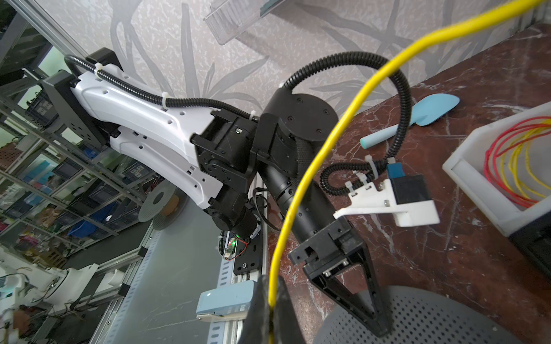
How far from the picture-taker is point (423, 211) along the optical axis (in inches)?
6.98

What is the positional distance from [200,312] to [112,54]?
422 mm

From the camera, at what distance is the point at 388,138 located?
1.457 ft

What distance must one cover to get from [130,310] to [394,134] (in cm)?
81.1

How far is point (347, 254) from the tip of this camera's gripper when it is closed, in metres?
0.12

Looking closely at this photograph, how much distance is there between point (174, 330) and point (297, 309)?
11.54 inches

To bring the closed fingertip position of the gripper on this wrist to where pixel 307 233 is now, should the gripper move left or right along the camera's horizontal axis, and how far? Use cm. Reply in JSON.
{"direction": "right", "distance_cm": 4.2}

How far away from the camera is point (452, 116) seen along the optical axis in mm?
399

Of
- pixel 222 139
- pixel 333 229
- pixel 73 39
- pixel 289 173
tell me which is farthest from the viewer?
pixel 73 39

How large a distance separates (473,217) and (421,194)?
0.19 metres

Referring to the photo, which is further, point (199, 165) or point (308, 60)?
point (308, 60)

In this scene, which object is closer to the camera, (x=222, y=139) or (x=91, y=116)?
(x=222, y=139)

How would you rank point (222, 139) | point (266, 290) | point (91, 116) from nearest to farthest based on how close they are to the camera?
point (266, 290), point (222, 139), point (91, 116)

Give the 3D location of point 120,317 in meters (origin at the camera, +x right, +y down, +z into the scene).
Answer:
(-0.418, 0.382, 0.546)

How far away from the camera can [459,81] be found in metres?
0.45

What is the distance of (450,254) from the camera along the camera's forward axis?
0.876 ft

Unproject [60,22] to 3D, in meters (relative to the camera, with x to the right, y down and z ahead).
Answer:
(-0.534, -0.364, 0.498)

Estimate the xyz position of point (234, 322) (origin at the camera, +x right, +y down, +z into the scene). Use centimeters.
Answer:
(-6.3, 26.2, 36.4)

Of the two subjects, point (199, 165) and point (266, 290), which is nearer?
point (266, 290)

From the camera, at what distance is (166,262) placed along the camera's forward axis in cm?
60.1

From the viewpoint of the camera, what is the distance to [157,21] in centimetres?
49.7

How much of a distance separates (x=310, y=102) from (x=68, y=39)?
2.334 feet

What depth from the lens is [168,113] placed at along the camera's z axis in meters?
0.24

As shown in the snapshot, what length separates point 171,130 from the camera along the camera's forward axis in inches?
9.03

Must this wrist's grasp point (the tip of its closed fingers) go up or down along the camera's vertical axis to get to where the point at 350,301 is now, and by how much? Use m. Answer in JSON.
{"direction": "down", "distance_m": 0.070}

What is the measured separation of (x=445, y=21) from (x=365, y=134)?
32.5cm

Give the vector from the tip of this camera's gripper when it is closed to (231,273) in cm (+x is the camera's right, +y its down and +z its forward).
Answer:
(-8.4, 16.4, 34.6)
